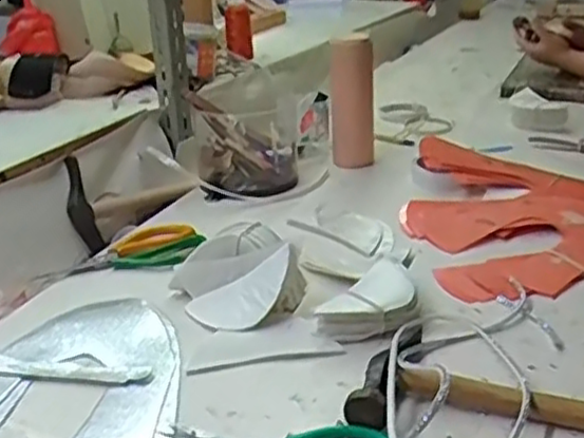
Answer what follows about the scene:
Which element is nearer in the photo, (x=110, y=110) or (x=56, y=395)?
(x=56, y=395)

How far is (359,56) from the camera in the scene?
3.498ft

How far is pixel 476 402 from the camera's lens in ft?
1.999

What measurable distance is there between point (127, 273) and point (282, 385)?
28.3 cm

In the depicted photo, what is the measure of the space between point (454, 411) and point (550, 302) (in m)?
0.198

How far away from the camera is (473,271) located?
2.688 ft

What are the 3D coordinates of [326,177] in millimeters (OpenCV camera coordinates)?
(51, -60, 1097)

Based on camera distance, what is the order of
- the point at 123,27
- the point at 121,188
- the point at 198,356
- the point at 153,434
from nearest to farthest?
1. the point at 153,434
2. the point at 198,356
3. the point at 121,188
4. the point at 123,27

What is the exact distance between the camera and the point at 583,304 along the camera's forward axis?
74.0 cm

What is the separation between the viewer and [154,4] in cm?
107.4

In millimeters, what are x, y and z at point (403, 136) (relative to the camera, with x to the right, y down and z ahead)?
(185, -137, 1242)

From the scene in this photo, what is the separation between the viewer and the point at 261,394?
25.20 inches

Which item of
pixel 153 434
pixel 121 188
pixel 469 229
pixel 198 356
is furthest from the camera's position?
pixel 121 188

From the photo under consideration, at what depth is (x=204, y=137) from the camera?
1.062 meters

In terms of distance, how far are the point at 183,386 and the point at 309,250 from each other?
0.898 feet

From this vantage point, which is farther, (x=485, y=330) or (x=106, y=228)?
(x=106, y=228)

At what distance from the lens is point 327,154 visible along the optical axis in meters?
1.171

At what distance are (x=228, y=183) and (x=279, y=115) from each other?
0.165 m

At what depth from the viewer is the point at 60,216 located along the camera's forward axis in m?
0.951

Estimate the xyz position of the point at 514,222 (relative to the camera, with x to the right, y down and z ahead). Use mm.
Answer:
(280, 4, 934)

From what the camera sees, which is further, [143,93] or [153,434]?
[143,93]

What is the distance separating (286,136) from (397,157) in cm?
17.8

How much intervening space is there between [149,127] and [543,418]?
0.740 m
